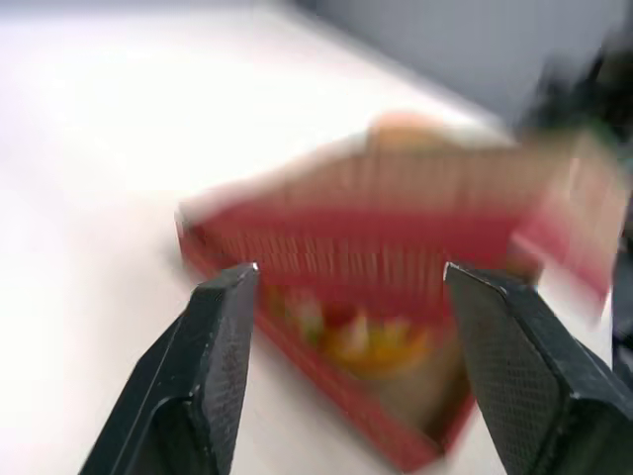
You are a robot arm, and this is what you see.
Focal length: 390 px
Query: Depth to the point at (x=218, y=342), please. Report lengths in cm. Round it.
Result: 7 centimetres
Query: Depth to the point at (x=224, y=332), please. Report lengths in cm. Round it.
Result: 7 centimetres
Query: Depth to the point at (x=483, y=303), please. Report lengths in cm. Round it.
Result: 8 centimetres
Query: Depth to the point at (x=188, y=434), please. Report lengths in cm. Round it.
Result: 6 centimetres
Query: Depth to the point at (x=247, y=335), please. Report lengths in cm. Round it.
Result: 9 centimetres
